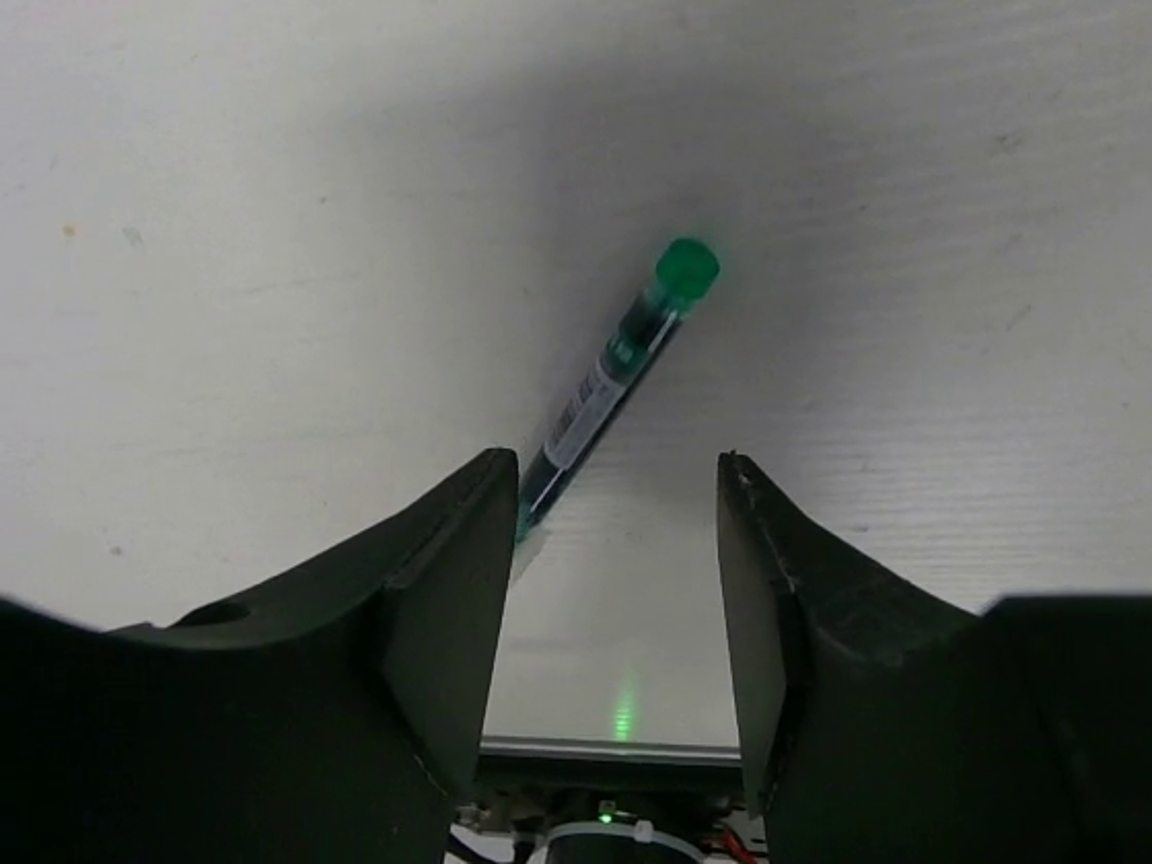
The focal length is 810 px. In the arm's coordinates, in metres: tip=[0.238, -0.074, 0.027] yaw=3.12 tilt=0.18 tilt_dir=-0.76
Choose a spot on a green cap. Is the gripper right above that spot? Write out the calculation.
Green cap: at (688, 268)
Spot straight below the gripper: (626, 411)
Error right in the image ≈ 0.010 m
Error up in the image ≈ 0.034 m
Image right, in the arm's axes = (cos(yaw), sin(yaw)) = (cos(3.12), sin(3.12)) = (-1.000, 0.022)
Image up, in the arm's axes = (-sin(yaw), cos(yaw)) = (-0.022, -1.000)
Move = error right × image right + error up × image up = 0.010 × (-1.000, 0.022) + 0.034 × (-0.022, -1.000) = (-0.011, -0.034) m
Target = tip + move = (0.238, -0.074) + (-0.011, -0.034) = (0.227, -0.108) m
Distance to move = √((-0.011)² + (-0.034)²) = 0.036 m
Lined up (within 0.02 m)? 0.036 ≥ 0.02, so no
